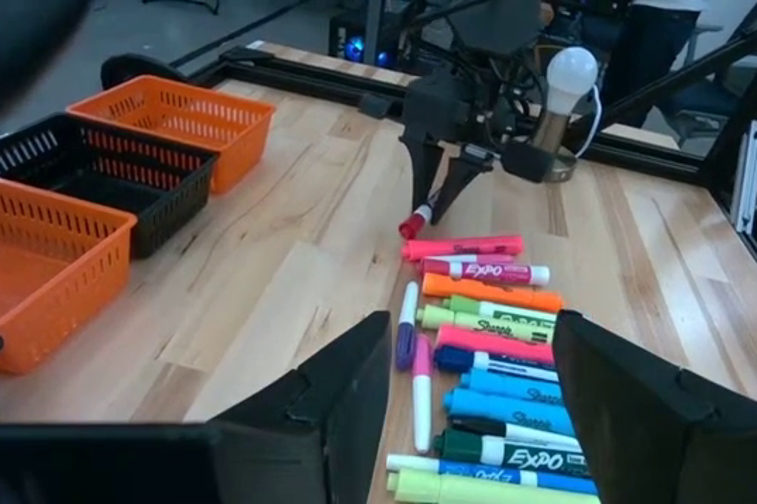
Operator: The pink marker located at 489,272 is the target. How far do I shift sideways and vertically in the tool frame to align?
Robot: Right by 1.5 in, down by 3.8 in.
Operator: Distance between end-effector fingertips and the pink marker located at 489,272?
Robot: 11.7 in.
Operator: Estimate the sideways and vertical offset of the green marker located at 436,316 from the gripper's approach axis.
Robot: Left by 0.4 in, down by 4.3 in.
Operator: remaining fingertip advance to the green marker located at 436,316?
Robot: 8.6 in.
